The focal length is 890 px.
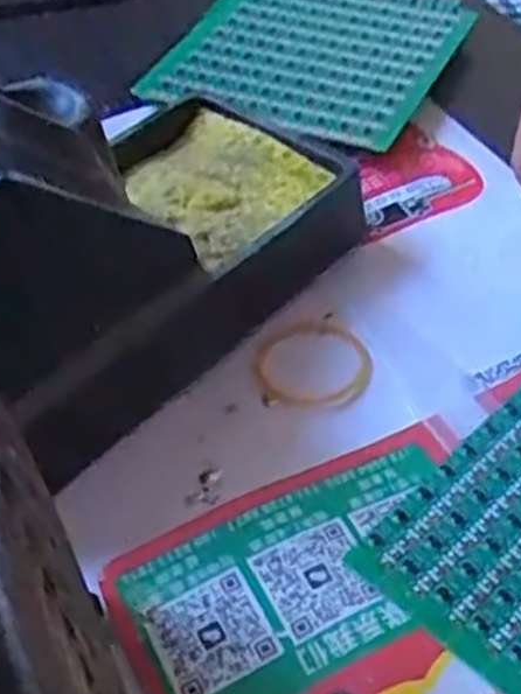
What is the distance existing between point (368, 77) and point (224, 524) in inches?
7.50

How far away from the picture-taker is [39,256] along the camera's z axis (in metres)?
0.206

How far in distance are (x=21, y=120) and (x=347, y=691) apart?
0.139m

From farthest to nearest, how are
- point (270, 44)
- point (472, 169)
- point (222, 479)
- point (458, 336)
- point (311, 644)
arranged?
point (270, 44) → point (472, 169) → point (458, 336) → point (222, 479) → point (311, 644)

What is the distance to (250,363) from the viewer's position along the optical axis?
25.2cm

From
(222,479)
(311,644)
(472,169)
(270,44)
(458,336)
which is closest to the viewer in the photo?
(311,644)

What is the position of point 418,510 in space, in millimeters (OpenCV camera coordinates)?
(37, 38, 204)

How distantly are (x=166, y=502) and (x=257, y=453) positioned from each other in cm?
2.6

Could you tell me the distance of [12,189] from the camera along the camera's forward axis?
193 mm

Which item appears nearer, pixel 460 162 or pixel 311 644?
pixel 311 644

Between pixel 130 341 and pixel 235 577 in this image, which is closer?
pixel 235 577

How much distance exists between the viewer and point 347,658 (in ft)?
0.600

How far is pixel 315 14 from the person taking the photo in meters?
0.367

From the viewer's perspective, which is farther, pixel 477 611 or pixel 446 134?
pixel 446 134

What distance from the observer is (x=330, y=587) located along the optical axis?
194 mm

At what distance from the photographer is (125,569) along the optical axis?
0.204m

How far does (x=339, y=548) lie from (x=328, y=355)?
0.067m

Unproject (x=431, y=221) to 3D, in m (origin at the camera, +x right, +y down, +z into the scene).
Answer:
(0.055, -0.040, 0.291)

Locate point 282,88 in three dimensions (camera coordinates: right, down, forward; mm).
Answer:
(8, -91, 331)

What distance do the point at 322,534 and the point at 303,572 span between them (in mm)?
11

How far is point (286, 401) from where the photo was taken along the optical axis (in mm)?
241

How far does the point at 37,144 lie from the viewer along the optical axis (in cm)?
20.6
